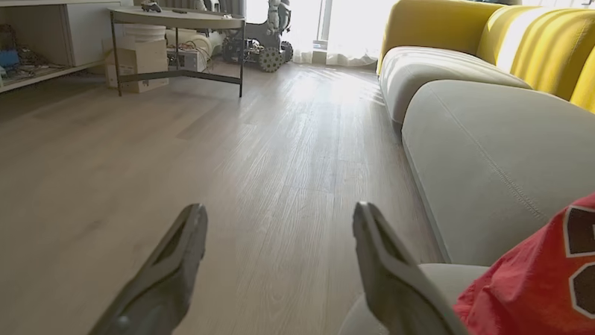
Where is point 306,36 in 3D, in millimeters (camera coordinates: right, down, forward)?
(92, -1317, 3724)

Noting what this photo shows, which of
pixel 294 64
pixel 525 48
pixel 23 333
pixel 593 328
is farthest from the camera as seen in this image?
pixel 294 64

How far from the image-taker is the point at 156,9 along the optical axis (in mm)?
2286

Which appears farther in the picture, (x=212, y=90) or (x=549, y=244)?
(x=212, y=90)

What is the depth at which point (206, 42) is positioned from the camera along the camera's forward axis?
3061 mm

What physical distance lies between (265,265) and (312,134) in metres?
0.997

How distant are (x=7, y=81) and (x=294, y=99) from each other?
1542 millimetres

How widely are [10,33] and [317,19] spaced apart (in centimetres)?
260.2

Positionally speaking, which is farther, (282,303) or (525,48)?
(525,48)

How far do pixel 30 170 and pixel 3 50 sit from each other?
914 millimetres

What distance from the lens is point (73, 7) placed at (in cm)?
185.0

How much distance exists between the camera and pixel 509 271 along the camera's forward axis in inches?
12.76

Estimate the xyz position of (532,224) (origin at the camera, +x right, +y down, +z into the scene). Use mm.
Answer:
(390, 95, 640)

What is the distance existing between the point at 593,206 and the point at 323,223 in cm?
88.8

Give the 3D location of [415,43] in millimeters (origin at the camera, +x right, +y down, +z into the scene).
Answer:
(840, -883, 2674)

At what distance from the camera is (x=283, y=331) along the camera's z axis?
2.546 ft

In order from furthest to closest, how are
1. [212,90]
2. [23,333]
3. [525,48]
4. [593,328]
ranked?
[212,90] > [525,48] > [23,333] > [593,328]

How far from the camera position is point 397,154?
1.703 m

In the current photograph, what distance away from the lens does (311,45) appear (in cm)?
375.3

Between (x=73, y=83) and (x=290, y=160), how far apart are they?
1668 mm

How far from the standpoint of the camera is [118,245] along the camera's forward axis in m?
0.957

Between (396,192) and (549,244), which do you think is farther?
(396,192)

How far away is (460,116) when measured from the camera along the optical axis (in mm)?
1080
